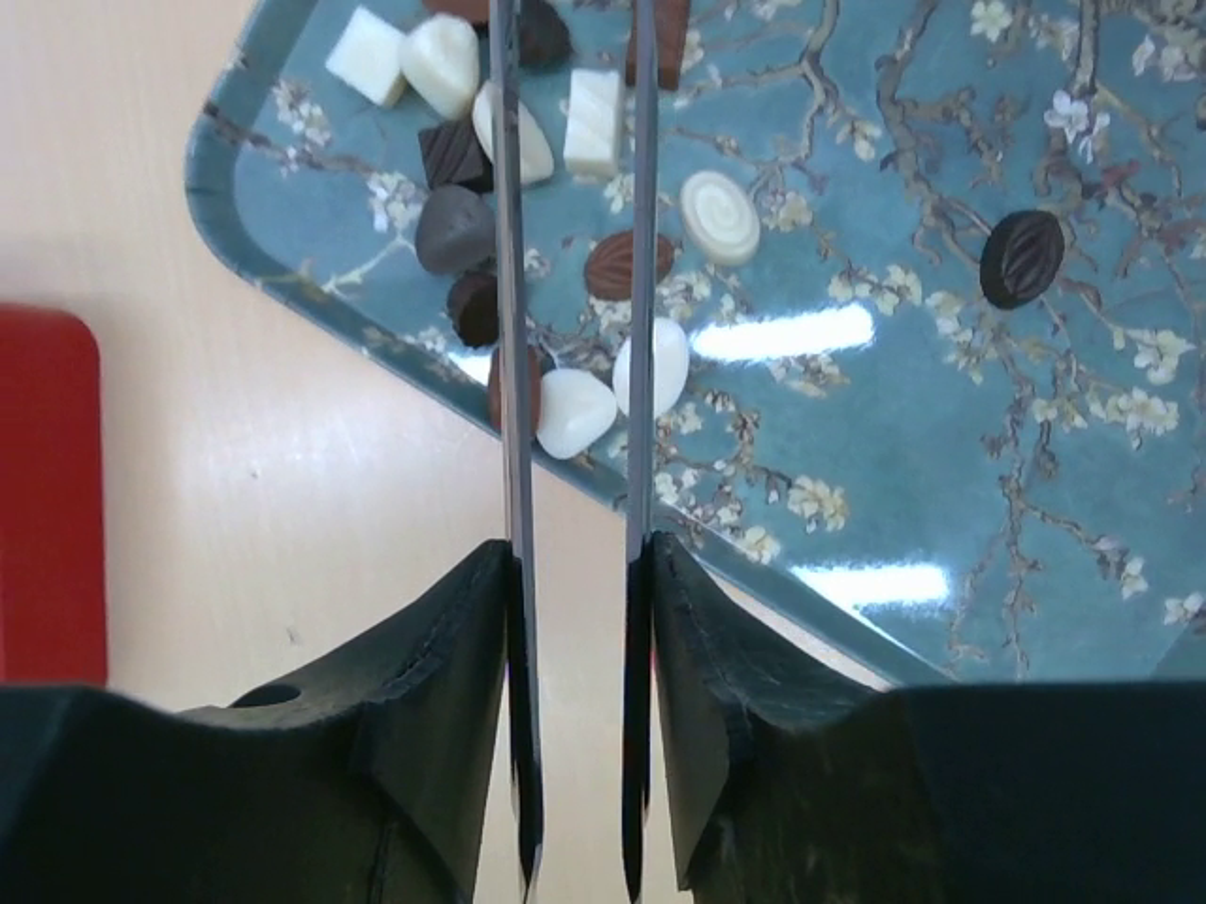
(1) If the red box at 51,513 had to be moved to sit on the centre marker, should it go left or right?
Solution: Right.
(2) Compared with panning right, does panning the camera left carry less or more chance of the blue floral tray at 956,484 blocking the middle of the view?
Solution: Less.
